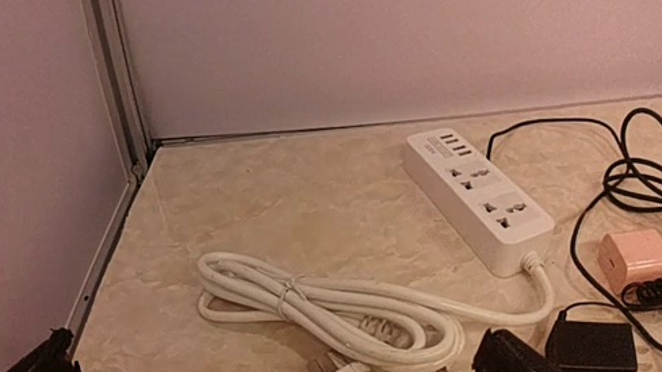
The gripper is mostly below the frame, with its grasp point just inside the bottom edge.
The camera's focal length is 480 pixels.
1. Would lining up on the white power strip located at column 494, row 217 mean heading right?
yes
2. How far ahead along the tool axis is the pink adapter from the TCP? Reply in plain English.
Depth-wise, along the approach, the pink adapter lies in front of the fingers by 11.5cm.
3. Along the approach vector, what's the offset from the TCP to the white power strip located at column 494, row 217? Reply in plain English.
In the pointing direction, the distance still to close between the jaws and the white power strip located at column 494, row 217 is 17.9cm.
4. How far is the pink adapter displaced sideways from the gripper fingers? Reply in plain English.
The TCP must translate sideways to align with the pink adapter, by 23.5cm right.
